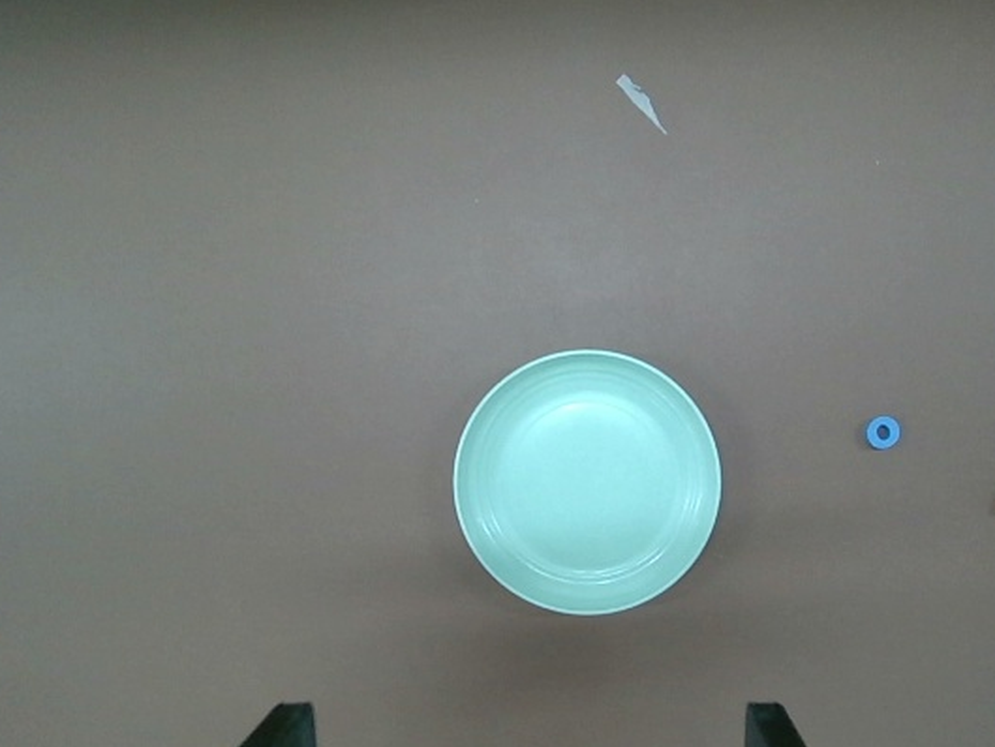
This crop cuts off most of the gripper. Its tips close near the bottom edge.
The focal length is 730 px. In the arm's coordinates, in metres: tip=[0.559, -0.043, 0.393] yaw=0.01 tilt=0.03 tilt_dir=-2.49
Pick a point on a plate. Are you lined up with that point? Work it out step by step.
Plate: pixel (586, 483)
Going straight down, the gripper lands at: (579, 469)
Gap right in the image ~ 0.006 m
Gap up in the image ~ -0.011 m
Image right, in the arm's axes = (cos(yaw), sin(yaw)) = (cos(0.01), sin(0.01)) = (1.000, 0.010)
Image up, in the arm's axes = (-sin(yaw), cos(yaw)) = (-0.010, 1.000)
Move = gap right * image right + gap up * image up = 0.006 * (1.000, 0.010) + (-0.011) * (-0.010, 1.000) = (0.006, -0.011) m
Goal = tip + move = (0.559, -0.043) + (0.006, -0.011) = (0.565, -0.054) m
Length of the move = sqrt(0.006**2 + (-0.011)**2) = 0.013 m
Lined up (within 0.02 m)? 0.013 < 0.02, so yes
